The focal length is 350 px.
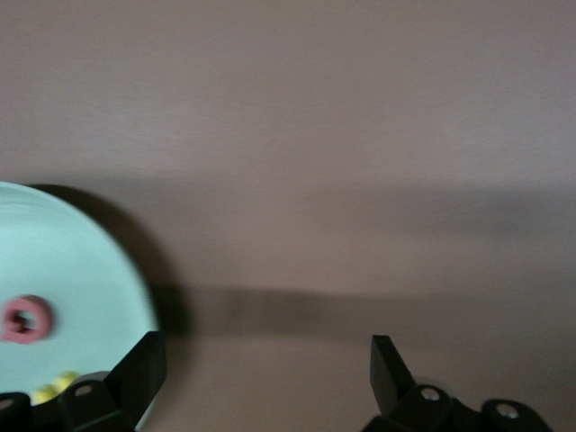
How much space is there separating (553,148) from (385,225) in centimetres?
11.0

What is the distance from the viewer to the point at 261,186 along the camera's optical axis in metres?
0.223

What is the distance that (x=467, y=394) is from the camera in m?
0.234

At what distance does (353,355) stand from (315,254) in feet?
0.243

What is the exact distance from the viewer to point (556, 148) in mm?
210

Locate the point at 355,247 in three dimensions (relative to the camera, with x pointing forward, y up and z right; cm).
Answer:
(22.5, -1.7, 4.2)

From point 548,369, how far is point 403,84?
209 mm

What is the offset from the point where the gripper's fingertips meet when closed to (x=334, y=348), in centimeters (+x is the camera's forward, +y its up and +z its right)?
(7.1, -2.5, 4.0)

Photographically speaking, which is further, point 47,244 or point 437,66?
point 47,244

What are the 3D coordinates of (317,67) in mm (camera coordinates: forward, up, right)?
(211, 92, 16)

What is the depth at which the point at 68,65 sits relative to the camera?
219 millimetres

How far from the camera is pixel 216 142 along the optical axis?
0.220 metres

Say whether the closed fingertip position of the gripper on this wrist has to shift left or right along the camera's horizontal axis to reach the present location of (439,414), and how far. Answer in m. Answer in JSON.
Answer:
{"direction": "right", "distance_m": 0.051}

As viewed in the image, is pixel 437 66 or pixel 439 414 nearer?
pixel 439 414

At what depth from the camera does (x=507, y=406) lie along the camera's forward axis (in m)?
0.096

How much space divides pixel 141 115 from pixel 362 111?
13.9cm

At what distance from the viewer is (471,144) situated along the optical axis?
212 millimetres

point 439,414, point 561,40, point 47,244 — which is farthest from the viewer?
point 47,244

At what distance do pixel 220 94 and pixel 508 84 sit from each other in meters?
0.174

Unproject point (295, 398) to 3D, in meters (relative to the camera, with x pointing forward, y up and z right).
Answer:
(0.241, -0.124, 0.003)

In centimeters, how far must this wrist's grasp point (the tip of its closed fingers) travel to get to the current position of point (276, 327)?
7.1

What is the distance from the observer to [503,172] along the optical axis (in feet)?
0.700

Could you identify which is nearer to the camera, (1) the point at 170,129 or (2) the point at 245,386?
(1) the point at 170,129

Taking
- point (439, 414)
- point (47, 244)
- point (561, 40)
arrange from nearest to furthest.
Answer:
point (439, 414) → point (561, 40) → point (47, 244)

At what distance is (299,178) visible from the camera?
0.724ft

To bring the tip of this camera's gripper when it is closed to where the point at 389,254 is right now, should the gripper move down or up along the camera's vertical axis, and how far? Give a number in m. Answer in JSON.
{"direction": "up", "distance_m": 0.040}
